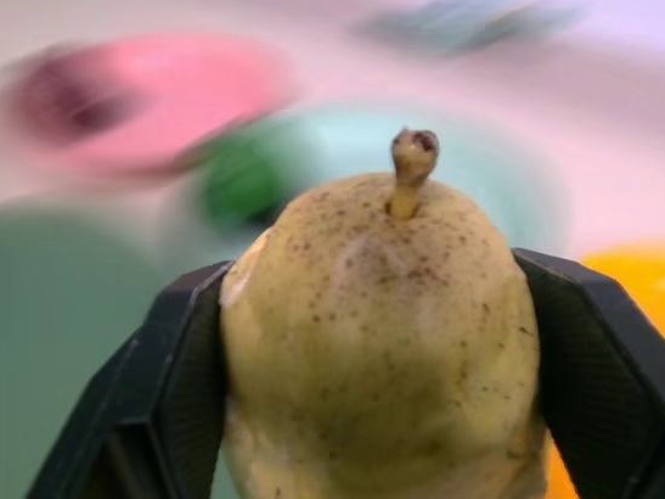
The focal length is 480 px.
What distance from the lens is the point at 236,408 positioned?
0.079 m

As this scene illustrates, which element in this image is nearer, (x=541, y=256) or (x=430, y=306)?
(x=430, y=306)

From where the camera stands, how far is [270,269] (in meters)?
0.074

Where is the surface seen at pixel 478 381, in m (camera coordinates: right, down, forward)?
(0.020, 0.018, 0.068)

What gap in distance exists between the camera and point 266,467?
0.075 metres

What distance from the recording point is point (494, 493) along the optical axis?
0.073 meters

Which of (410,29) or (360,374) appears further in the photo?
(410,29)

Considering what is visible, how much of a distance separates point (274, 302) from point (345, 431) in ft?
0.068

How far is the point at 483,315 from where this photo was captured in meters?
0.069

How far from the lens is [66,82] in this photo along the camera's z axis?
36.9 cm

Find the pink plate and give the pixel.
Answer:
(173, 94)

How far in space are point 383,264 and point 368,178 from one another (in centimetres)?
2.0

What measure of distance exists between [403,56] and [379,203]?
1.397 feet

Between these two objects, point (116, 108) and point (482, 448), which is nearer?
point (482, 448)

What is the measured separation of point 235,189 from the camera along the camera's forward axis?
0.234 m

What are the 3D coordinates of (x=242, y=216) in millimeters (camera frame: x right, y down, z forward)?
(-45, -17, 241)

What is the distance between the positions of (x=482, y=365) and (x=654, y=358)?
2.1cm

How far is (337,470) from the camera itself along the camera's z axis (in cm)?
6.8
